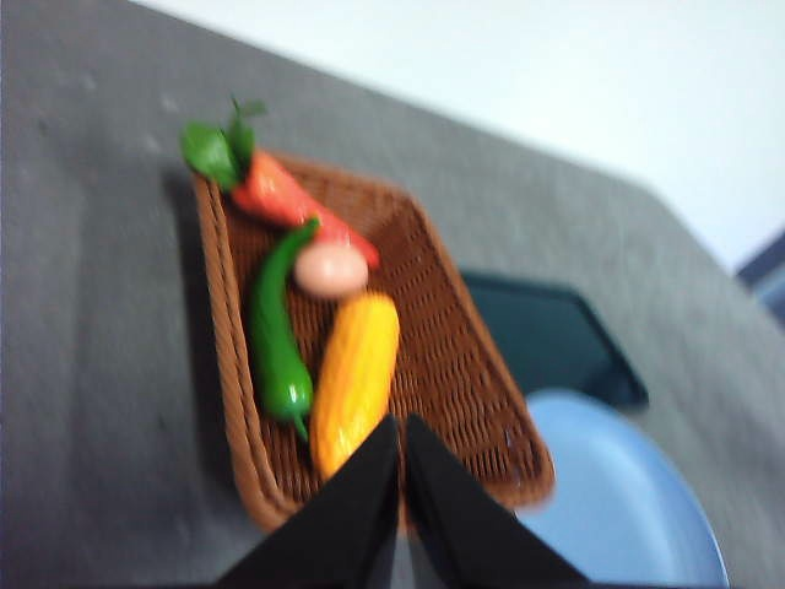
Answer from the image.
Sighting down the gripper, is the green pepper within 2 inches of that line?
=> Nope.
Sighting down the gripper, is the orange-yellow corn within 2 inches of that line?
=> Nope.
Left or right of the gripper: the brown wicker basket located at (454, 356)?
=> right
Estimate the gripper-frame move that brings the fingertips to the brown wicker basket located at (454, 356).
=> 1.5 inches to the right, 4.5 inches down and 10.3 inches forward.
